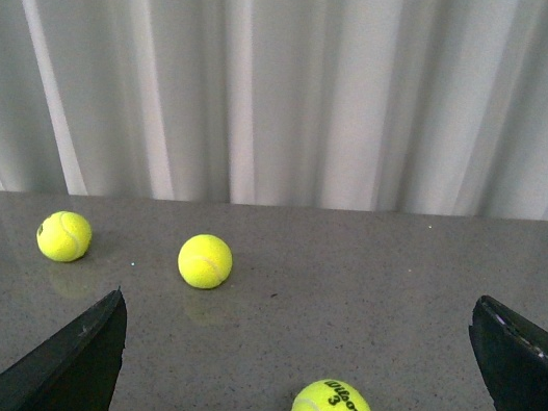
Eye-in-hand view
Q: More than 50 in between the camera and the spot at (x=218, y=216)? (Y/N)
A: N
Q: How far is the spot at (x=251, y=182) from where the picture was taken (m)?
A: Roughly 0.703 m
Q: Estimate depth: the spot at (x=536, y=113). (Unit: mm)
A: Roughly 659 mm
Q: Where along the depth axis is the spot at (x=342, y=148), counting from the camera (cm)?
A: Roughly 67.9 cm
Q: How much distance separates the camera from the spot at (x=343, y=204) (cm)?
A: Roughly 73.2 cm
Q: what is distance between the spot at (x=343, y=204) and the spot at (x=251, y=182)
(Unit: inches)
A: Roughly 6.6 in
